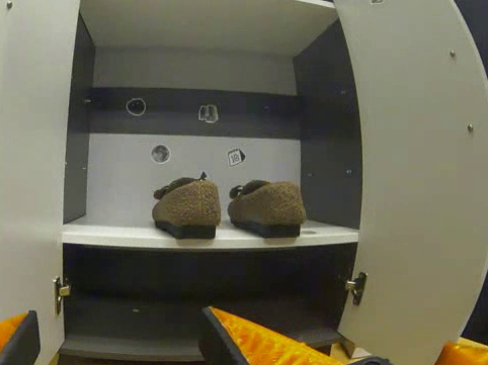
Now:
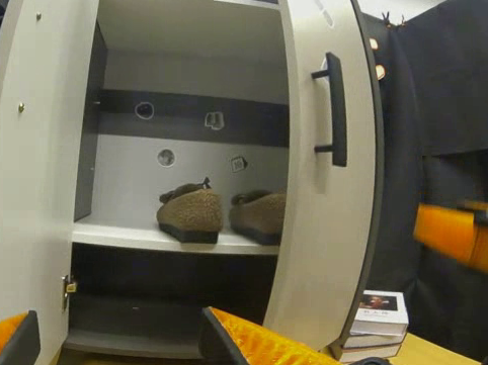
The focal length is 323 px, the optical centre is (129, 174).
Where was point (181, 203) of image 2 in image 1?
[175, 197]
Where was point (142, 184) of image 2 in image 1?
[136, 182]
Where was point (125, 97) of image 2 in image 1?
[115, 94]
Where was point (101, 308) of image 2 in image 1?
[100, 311]
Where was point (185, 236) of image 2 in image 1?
[181, 231]
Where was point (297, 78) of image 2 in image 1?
moved
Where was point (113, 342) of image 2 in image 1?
[112, 346]
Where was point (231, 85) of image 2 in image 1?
[223, 77]
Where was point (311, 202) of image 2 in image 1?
moved
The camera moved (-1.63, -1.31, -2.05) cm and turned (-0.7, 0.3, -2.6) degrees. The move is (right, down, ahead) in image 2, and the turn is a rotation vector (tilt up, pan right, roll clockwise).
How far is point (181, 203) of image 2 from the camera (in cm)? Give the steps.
Match in image 1: (175, 197)
Lens distortion: small
Corrected for the turn = (175, 197) rotated by (0.7, -0.3, 2.6) degrees = (172, 195)
Disparity in x = 172 - 181 = -9 px, too small to triangulate
Estimated depth ~ 44.3 cm
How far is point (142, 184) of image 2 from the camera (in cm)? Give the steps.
Match in image 1: (136, 182)
Lens distortion: small
Corrected for the turn = (136, 182) rotated by (0.7, -0.3, 2.6) degrees = (134, 178)
Disparity in x = 134 - 142 = -8 px, too small to triangulate
Estimated depth ~ 71.9 cm
